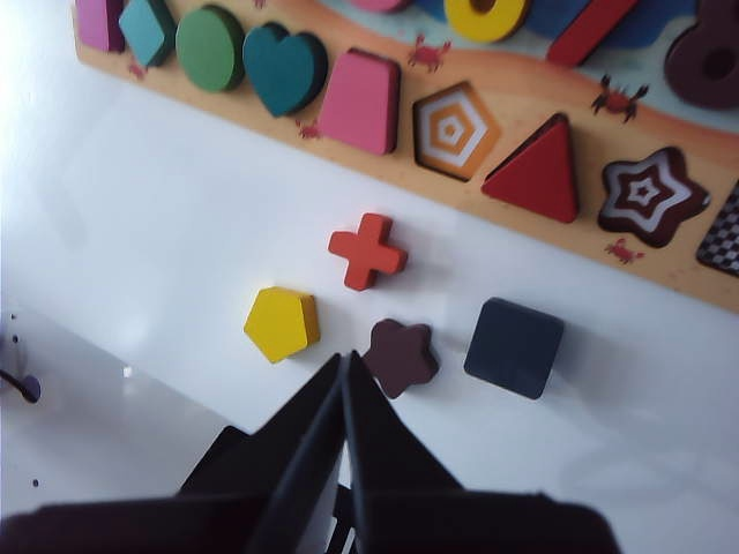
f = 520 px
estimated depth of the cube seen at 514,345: 8.2in
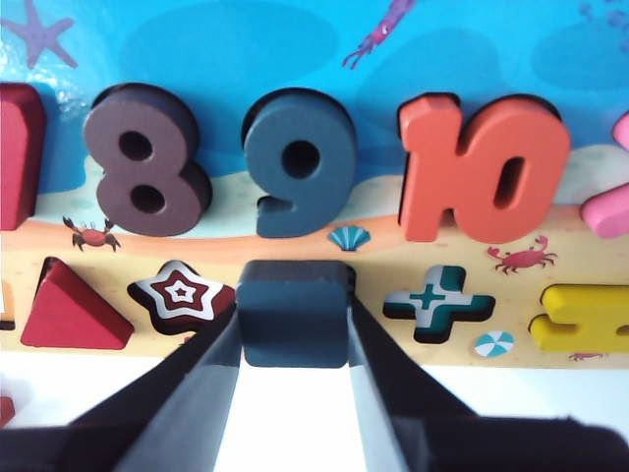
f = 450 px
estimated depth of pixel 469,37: 3.9in
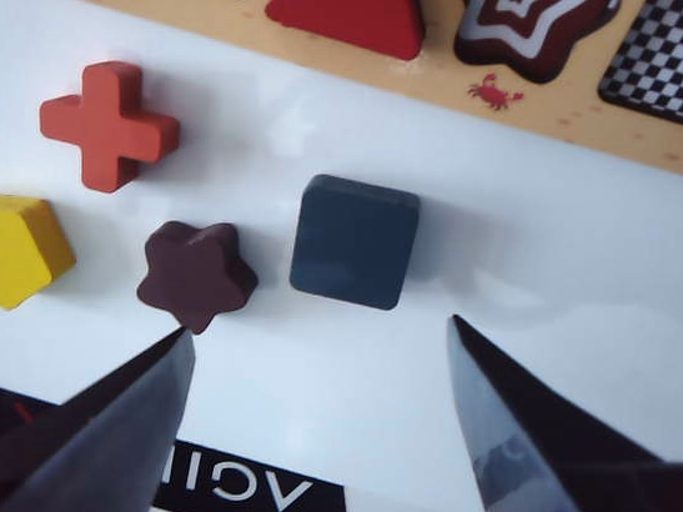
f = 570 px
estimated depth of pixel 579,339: 6.7in
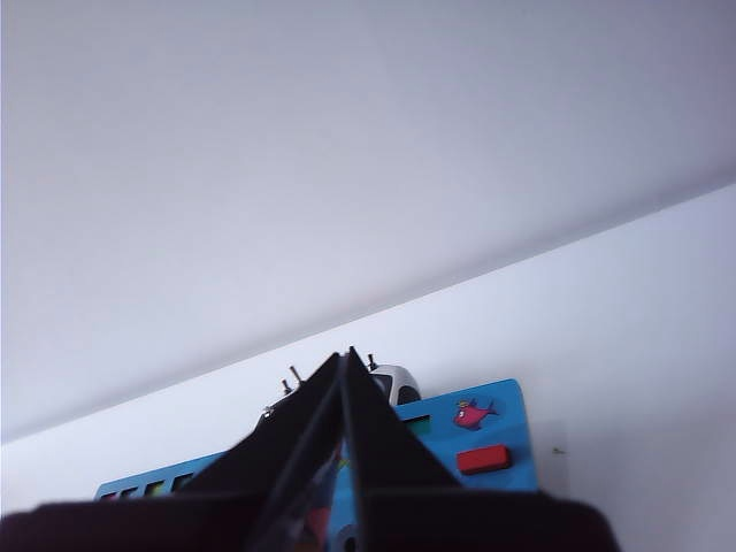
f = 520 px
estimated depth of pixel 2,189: 26.6in
